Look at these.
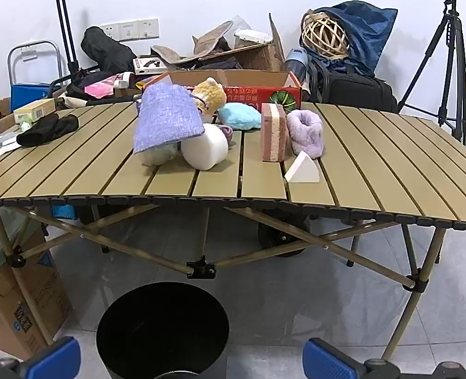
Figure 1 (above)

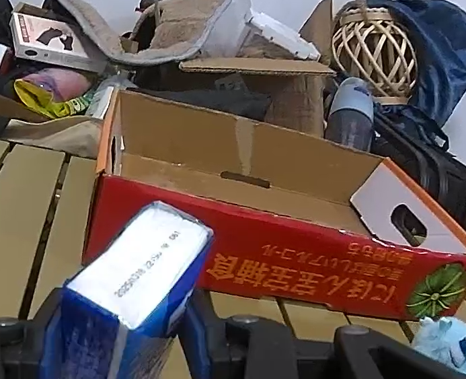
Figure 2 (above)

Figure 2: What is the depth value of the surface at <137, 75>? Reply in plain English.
The depth is 24.3 in.
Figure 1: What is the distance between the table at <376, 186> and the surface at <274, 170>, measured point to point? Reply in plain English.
They're about 5.8 in apart.
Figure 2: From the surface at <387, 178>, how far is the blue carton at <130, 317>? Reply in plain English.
approx 19.7 in
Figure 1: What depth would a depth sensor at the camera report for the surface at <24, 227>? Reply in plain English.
Its depth is about 25.6 in.
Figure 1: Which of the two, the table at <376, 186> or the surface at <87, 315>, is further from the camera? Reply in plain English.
The surface at <87, 315> is farther.
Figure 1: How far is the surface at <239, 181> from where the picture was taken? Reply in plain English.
I'd estimate 18.0 in.
